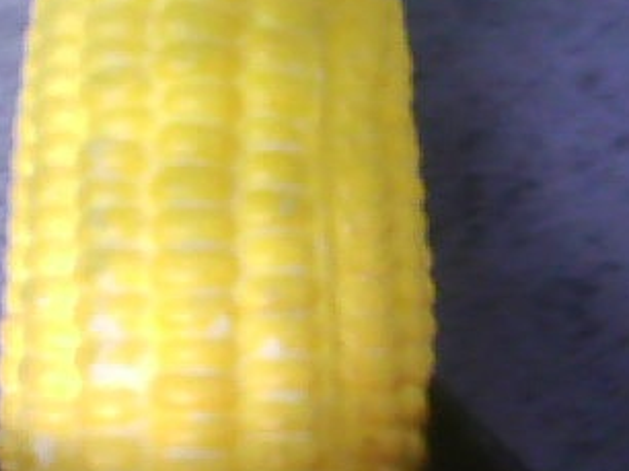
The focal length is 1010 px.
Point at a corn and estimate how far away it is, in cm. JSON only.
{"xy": [214, 256], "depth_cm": 8.8}
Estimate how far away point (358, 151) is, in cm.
9.8
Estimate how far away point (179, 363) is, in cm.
8.6
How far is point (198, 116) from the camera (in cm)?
9.1
